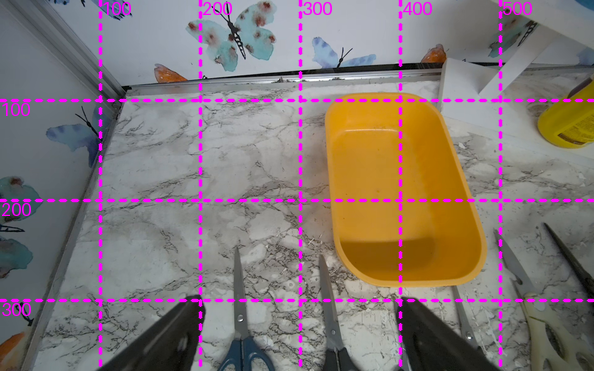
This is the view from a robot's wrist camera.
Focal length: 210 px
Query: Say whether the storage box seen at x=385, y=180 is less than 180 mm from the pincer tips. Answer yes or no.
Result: No
